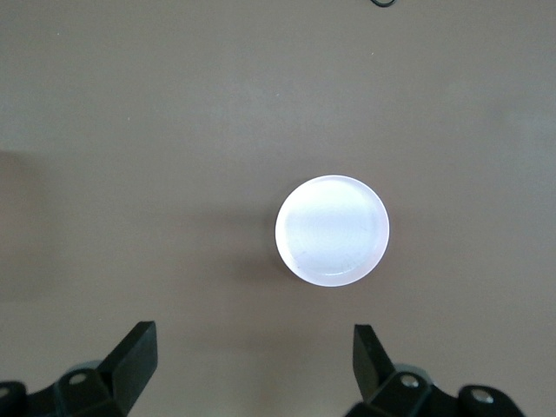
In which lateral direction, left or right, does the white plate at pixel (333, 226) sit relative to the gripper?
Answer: right
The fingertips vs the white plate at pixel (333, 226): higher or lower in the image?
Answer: lower
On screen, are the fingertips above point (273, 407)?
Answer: yes
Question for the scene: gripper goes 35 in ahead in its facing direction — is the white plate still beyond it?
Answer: no
